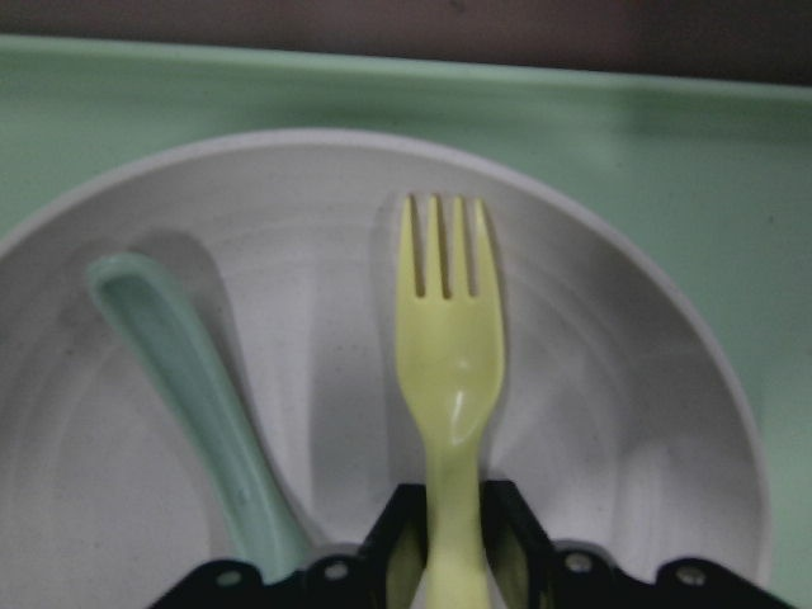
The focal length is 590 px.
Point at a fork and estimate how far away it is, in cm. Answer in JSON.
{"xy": [449, 341], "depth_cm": 13.4}
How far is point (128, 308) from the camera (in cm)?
12.7
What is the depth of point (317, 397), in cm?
14.4
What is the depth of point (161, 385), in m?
0.135
